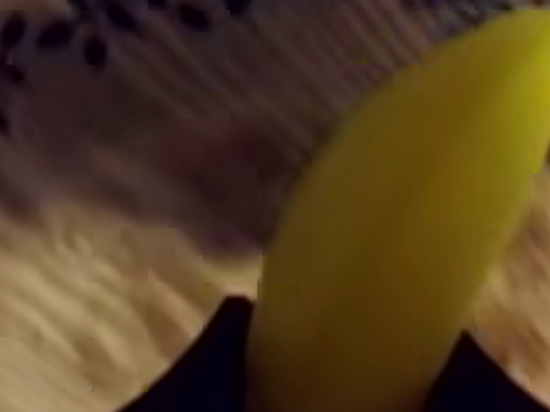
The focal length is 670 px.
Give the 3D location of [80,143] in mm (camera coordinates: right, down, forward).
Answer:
(-45, -14, 148)

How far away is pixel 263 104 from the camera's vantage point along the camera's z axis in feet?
0.49

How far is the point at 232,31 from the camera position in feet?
0.45

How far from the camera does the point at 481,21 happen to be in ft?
0.46

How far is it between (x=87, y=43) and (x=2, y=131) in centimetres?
3.0

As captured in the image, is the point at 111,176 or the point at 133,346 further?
the point at 133,346

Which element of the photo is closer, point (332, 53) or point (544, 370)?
point (332, 53)

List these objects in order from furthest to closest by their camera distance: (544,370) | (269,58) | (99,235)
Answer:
(544,370) > (99,235) > (269,58)

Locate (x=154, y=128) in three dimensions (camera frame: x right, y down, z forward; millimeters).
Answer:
(-28, -17, 149)

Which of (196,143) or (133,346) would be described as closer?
(196,143)

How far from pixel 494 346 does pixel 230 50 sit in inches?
5.00

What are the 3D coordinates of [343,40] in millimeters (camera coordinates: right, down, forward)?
(15, -36, 141)

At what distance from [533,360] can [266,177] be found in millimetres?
115

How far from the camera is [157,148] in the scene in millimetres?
152

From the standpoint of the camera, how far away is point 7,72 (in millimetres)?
134

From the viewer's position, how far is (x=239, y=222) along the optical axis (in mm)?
167

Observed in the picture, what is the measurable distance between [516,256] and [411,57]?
0.239 feet

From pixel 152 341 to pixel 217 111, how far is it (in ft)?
0.24

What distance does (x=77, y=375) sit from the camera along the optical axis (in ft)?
0.61

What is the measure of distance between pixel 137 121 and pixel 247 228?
4.1cm

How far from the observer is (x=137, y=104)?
0.473 ft

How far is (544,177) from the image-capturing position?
167mm

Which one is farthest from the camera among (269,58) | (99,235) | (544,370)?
(544,370)
